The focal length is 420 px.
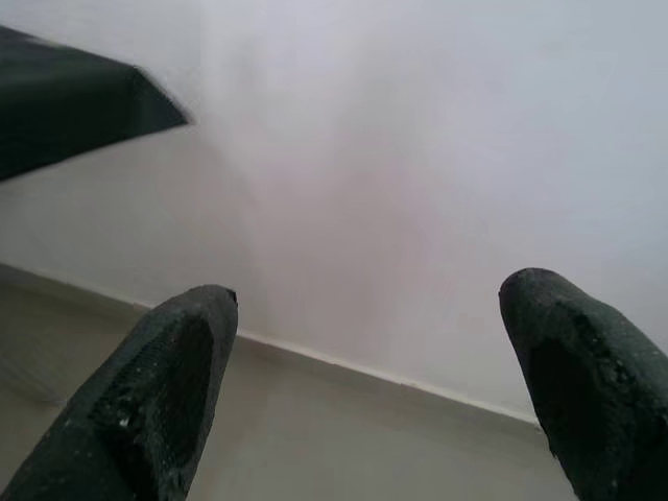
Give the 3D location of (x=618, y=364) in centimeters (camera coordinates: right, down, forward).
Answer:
(4.2, 1.8, 6.3)

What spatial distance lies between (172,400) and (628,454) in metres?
0.069

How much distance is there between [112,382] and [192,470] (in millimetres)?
26

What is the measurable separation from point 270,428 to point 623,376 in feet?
2.825

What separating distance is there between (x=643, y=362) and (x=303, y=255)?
0.765 metres

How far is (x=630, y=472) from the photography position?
0.198ft

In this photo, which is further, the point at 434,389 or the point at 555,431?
the point at 434,389

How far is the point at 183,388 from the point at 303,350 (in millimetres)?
903

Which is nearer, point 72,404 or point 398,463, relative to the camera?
point 72,404

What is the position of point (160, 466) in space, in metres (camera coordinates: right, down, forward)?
(-0.028, 0.034, 0.065)

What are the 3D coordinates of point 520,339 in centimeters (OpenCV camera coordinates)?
(3.9, 2.0, 9.0)

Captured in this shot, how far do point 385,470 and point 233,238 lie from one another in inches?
20.98

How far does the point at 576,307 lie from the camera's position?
0.249ft

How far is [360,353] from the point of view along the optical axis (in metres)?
0.918

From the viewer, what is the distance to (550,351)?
0.256 ft

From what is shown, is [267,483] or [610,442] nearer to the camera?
[610,442]

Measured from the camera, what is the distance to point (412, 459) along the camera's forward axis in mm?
818

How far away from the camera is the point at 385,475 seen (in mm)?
796

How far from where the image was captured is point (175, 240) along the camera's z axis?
0.868 metres

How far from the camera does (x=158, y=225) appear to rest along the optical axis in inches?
33.75

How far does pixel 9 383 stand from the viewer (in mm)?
802
